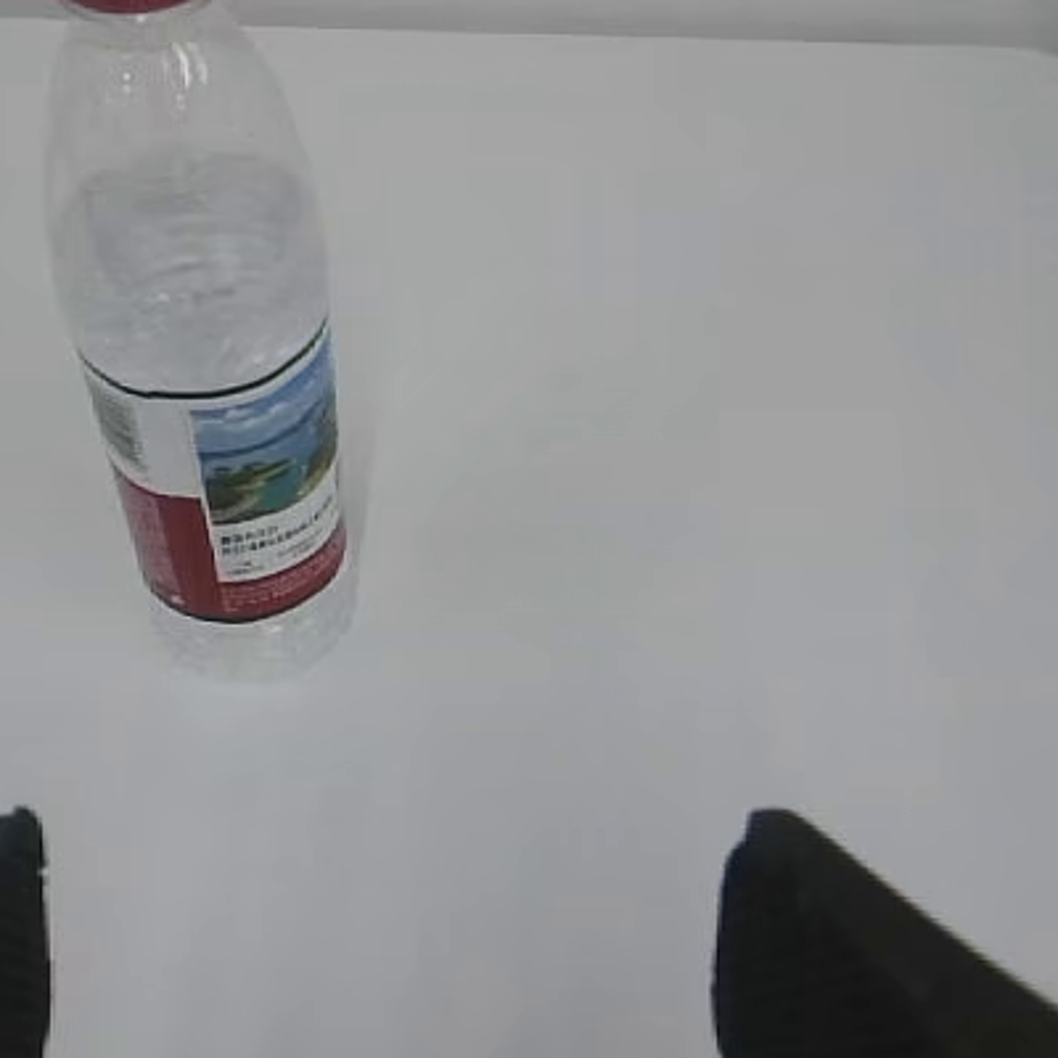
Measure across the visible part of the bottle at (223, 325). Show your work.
Actual span ≈ 6.0 cm
Edge pixels: (72, 342), (330, 313)
Span in pixels = √((330 - 72)² + (342 - 313)²) = 260 px
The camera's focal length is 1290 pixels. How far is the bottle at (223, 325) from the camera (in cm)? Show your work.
Distance from the camera = focal length × actual span / span in pixels = 1290 × 6.0 / 260 = 29.8 cm
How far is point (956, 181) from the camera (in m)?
0.54
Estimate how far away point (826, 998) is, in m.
0.09
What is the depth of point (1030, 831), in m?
0.36
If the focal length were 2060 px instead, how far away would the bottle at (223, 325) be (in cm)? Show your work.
Distance from the camera = focal length × actual span / span in pixels = 2060 × 6.0 / 260 = 47.5 cm
